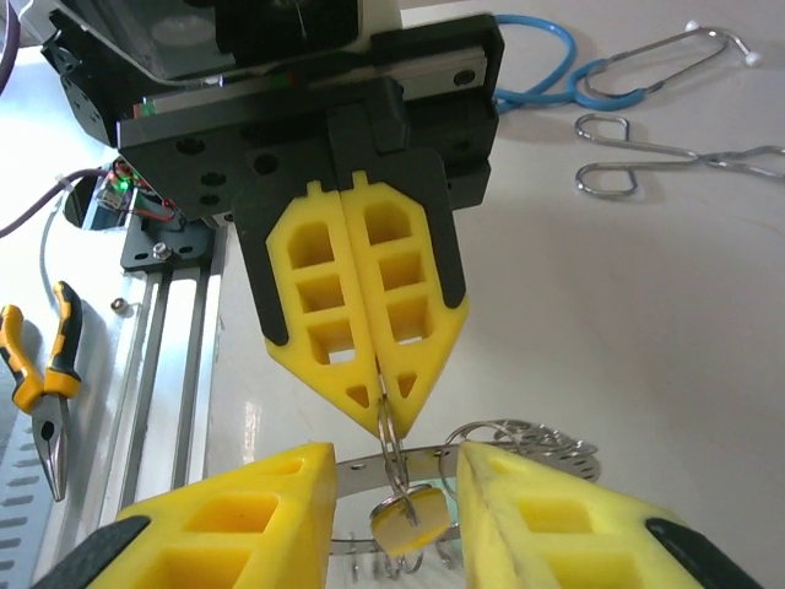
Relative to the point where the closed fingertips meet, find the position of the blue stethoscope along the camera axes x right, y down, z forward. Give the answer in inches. [4.2, -8.3, 13.7]
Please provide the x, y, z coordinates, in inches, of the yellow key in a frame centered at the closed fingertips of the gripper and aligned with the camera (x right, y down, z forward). [0.0, 0.9, 0.8]
